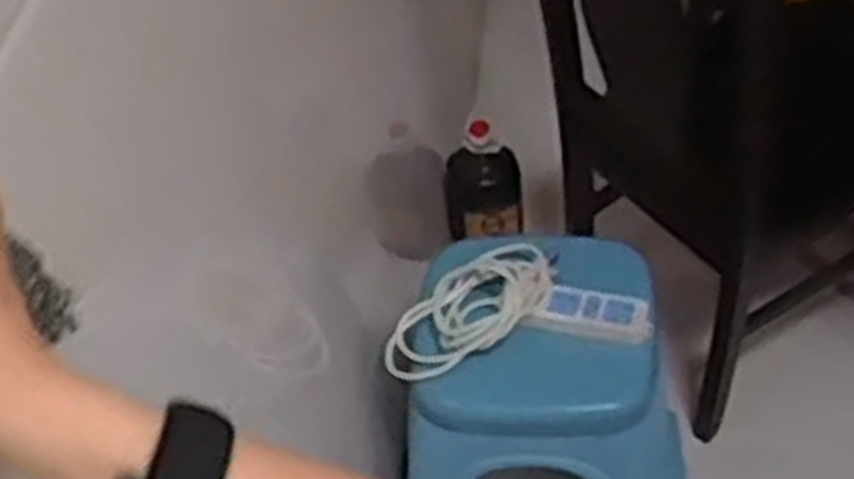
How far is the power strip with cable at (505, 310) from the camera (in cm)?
139.3
